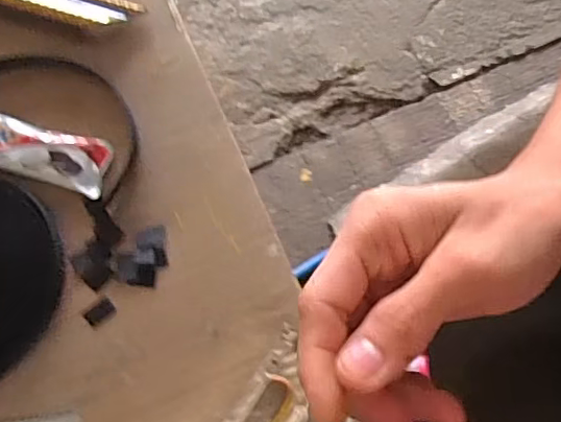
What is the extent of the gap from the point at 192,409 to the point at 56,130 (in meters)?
0.278

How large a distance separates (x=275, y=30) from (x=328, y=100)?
230mm

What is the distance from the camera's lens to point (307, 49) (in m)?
1.483

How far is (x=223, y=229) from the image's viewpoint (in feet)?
1.749

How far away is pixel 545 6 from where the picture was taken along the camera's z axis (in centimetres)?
149.8

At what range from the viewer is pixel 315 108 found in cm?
145.4

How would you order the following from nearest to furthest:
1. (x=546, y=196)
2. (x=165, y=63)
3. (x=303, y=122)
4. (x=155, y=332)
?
(x=546, y=196) < (x=155, y=332) < (x=165, y=63) < (x=303, y=122)

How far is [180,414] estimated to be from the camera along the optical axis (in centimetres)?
50.7

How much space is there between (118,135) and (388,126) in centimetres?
97.3

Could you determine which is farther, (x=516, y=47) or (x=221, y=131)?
(x=516, y=47)

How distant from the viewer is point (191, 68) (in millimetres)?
582

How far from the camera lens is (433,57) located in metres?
1.466

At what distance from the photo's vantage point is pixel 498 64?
1.461 m

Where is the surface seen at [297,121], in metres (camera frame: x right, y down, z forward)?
(0.043, -0.217, 1.444)

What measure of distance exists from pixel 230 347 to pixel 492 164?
101.5 cm

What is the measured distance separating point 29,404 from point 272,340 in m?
0.206

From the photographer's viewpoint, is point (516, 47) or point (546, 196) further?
point (516, 47)

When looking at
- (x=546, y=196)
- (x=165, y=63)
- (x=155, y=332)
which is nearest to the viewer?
(x=546, y=196)

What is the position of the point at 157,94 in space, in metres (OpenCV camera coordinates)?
(-0.118, -0.112, 0.576)

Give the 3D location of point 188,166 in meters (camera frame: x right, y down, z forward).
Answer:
(-0.084, -0.041, 0.546)

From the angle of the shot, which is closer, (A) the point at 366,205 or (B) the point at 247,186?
(A) the point at 366,205

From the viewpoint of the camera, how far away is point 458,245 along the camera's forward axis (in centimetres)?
19.7

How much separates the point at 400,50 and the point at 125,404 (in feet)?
3.929
